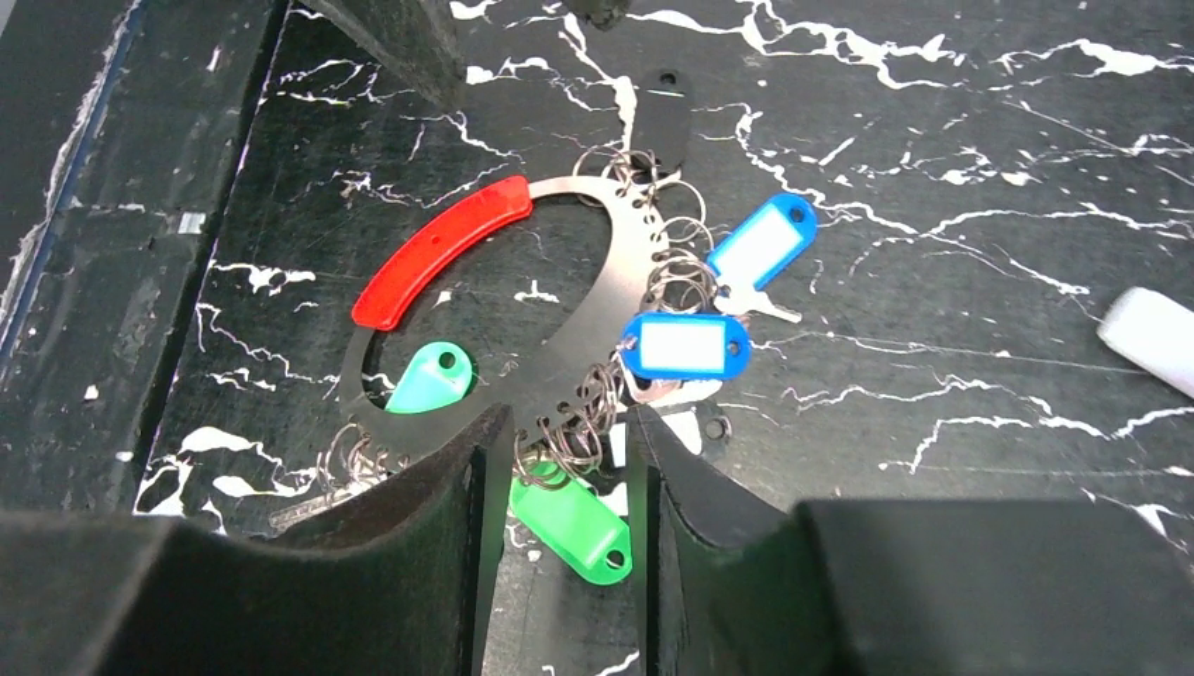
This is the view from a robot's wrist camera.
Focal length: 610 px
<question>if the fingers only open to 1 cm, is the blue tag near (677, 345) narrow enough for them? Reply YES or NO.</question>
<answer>NO</answer>
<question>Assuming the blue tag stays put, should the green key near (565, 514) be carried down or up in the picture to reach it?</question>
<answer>up</answer>
